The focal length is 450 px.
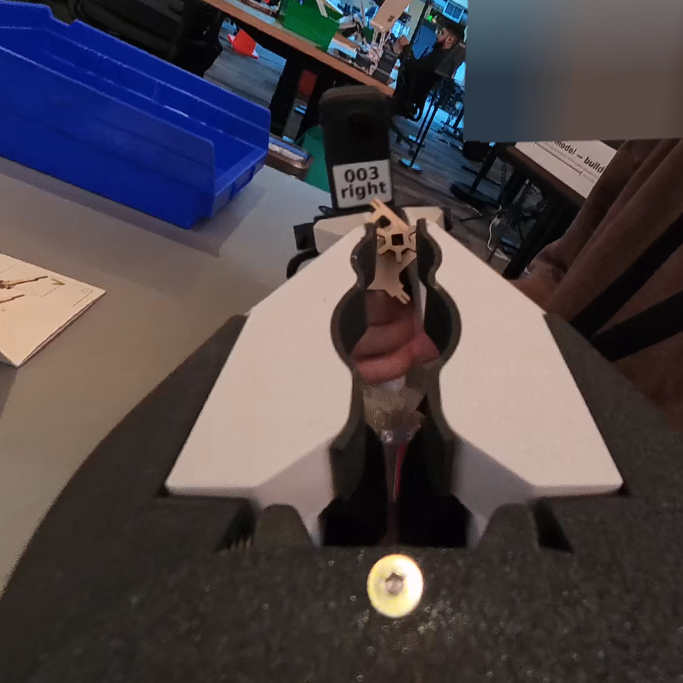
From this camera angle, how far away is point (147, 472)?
0.074 meters

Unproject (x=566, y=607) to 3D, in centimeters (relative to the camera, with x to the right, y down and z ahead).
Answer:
(2.5, 2.8, 5.0)

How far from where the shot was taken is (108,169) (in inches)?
17.23

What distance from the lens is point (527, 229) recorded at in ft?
11.269

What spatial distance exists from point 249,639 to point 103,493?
0.032 metres

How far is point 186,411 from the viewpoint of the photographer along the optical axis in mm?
82

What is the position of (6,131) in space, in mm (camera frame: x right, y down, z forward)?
(-299, -198, 428)

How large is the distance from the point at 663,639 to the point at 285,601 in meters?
0.040

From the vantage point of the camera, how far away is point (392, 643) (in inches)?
1.99

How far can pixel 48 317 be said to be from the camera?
32.5cm

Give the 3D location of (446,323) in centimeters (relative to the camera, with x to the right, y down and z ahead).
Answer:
(2.4, -0.5, 9.8)

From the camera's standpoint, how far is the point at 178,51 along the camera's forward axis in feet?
6.518

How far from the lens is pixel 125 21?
1890 mm

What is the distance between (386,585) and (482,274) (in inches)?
2.80

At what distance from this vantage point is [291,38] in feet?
4.707
